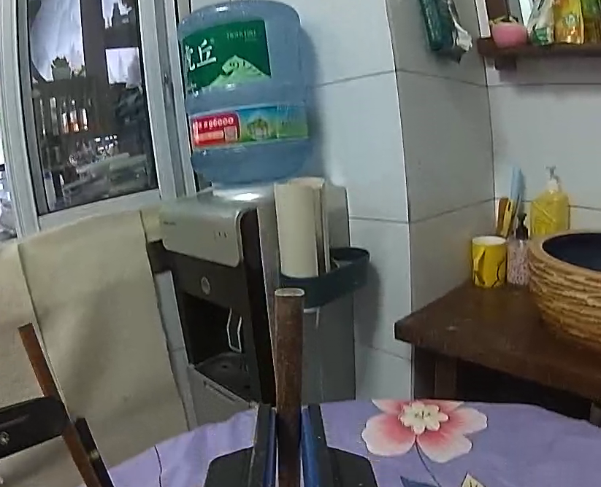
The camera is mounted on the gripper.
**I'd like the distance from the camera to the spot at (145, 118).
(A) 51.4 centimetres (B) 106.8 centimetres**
(B) 106.8 centimetres

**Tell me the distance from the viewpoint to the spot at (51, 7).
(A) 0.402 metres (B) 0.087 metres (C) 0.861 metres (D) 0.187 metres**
(C) 0.861 metres

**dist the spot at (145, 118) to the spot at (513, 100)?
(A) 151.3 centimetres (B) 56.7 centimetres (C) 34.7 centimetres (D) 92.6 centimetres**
(D) 92.6 centimetres

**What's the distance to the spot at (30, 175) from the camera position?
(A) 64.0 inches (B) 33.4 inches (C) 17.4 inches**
(B) 33.4 inches

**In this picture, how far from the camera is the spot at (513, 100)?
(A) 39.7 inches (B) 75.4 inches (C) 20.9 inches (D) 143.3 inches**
(A) 39.7 inches

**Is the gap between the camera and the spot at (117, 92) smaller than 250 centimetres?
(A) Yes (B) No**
(A) Yes

